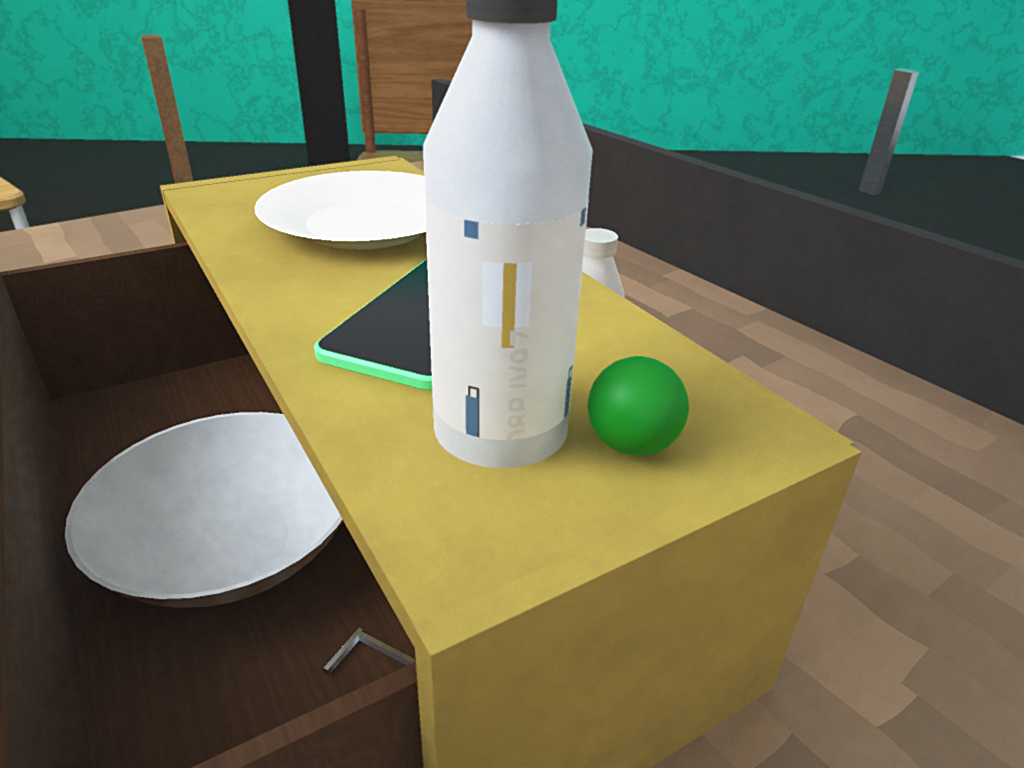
<question>Would you say pixel (x=865, y=187) or the bottle at (x=505, y=240) is farther from the camera?</question>
<answer>Out of pixel (x=865, y=187) and the bottle at (x=505, y=240), the one further from the camera is pixel (x=865, y=187).</answer>
<question>From the camera, how far is pixel (x=25, y=706)? Measure in centimetres.</question>
<answer>The scene depth at pixel (x=25, y=706) is 27.4 centimetres.</answer>
<question>Which lies at the greater depth: pixel (x=579, y=235) or the bowl at (x=202, y=513)?</question>
<answer>Between the bowl at (x=202, y=513) and pixel (x=579, y=235), the one that lies farther from the camera is the bowl at (x=202, y=513).</answer>
